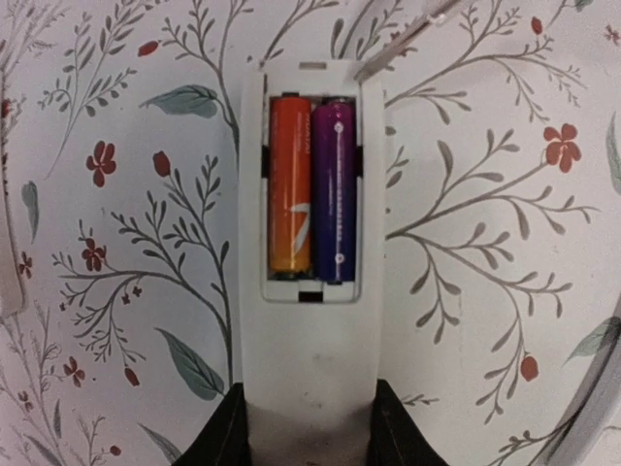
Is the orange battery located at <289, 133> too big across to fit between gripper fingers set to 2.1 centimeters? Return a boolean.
False
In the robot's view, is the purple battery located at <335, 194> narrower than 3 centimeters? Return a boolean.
True
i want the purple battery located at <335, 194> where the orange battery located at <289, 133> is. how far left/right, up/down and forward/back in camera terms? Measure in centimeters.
Left by 1.1 centimeters, up by 1.5 centimeters, forward by 0.0 centimeters.
